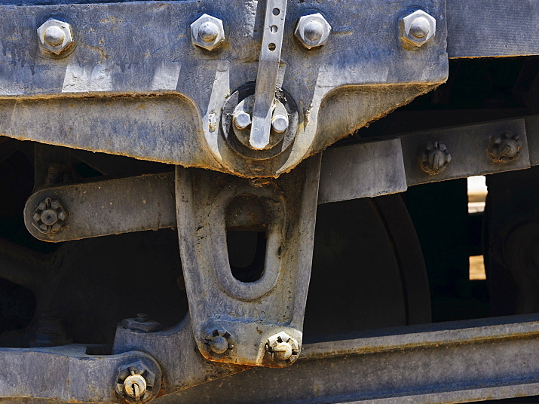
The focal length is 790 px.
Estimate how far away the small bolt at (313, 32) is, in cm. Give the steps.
Edges: (303, 30), (323, 30)
Actual size ≈ 3.8 cm
Size in pixels = 323 - 303 = 20 px
Depth = focal length * actual size / size in pixels = 790 * 3.8 / 20 = 150.1 cm
